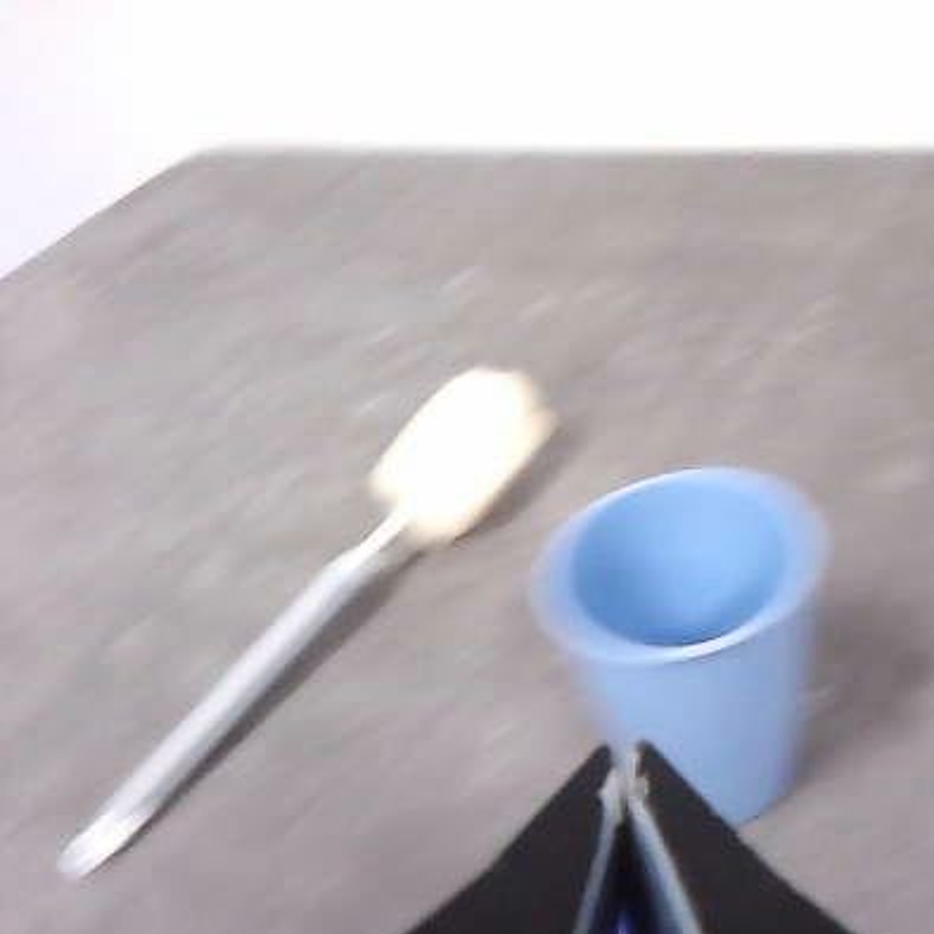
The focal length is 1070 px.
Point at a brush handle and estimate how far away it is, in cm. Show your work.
Location: (347, 574)
Edge pixels: (71, 873), (399, 517)
Span in pixels = sqrt((399 - 71)^2 + (873 - 517)^2) = 484 px
True span: about 20.2 cm
Distance = focal length * true span / span in pixels = 1070 * 20.2 / 484 = 44.7 cm
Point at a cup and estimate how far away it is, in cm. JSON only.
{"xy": [679, 586], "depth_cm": 38.6}
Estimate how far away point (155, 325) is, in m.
0.75
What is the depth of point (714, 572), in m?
0.38
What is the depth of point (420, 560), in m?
0.52
